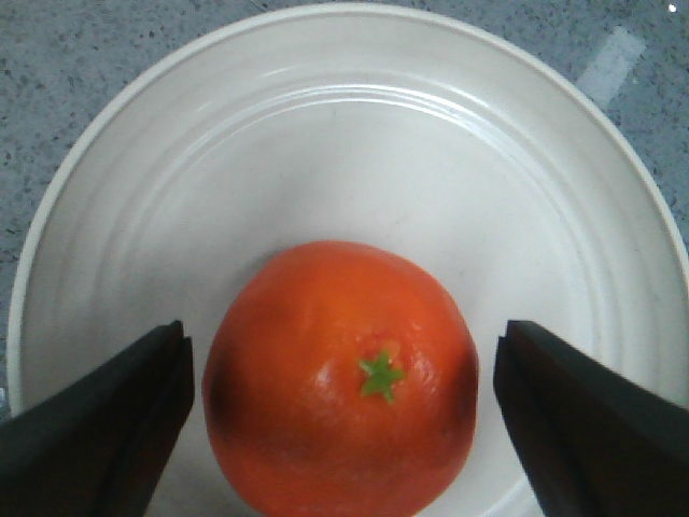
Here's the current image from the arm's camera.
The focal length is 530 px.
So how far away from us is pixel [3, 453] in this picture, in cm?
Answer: Approx. 6.4 centimetres.
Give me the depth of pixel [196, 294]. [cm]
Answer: Approx. 16.4 centimetres.
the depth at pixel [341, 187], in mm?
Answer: Approx. 181 millimetres.
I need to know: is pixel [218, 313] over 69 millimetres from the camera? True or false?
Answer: True.
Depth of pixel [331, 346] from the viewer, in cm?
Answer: Approx. 11.0 centimetres.
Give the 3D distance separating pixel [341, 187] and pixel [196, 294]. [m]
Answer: Approx. 0.059 metres.
